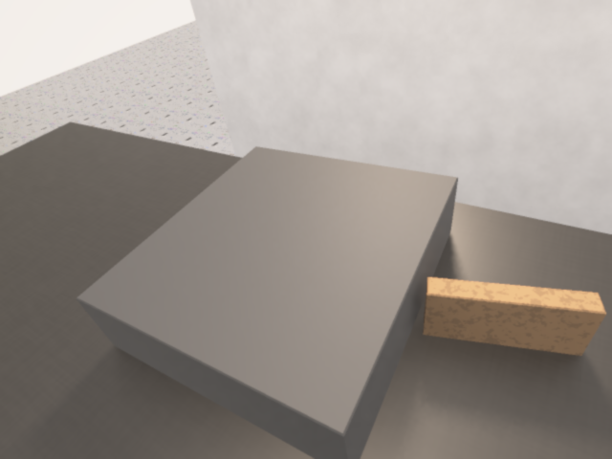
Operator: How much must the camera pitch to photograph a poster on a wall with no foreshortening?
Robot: 40°
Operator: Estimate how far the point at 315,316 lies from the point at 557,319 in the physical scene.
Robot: 0.14m
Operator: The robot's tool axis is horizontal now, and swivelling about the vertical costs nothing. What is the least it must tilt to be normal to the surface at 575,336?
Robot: 0°
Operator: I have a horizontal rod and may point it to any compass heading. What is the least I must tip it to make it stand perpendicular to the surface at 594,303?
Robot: 90°
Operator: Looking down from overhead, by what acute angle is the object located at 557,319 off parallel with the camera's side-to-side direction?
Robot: 15°
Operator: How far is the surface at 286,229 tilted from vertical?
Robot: 90°
